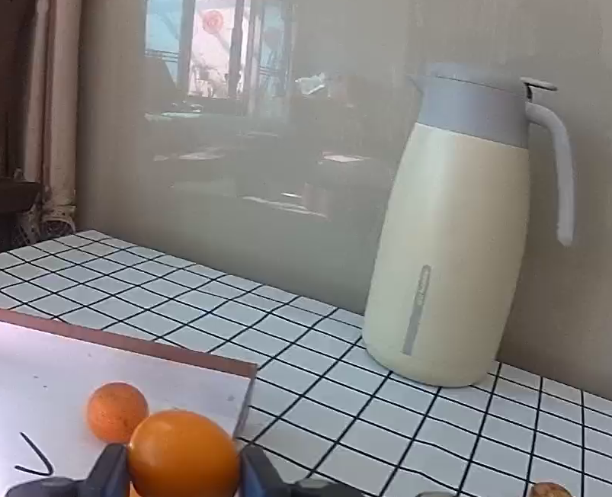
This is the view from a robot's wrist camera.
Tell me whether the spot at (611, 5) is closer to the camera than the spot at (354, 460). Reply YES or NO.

NO

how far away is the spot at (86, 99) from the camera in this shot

I'd say 76.5 cm.

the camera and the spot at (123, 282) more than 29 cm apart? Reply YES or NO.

YES

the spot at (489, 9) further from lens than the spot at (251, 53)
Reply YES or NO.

NO

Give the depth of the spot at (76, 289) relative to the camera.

It's 55.8 cm away.

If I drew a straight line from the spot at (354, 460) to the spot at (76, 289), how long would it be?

Roughly 35.0 cm.

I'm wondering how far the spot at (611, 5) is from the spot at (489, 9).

Looks like 13.1 cm.

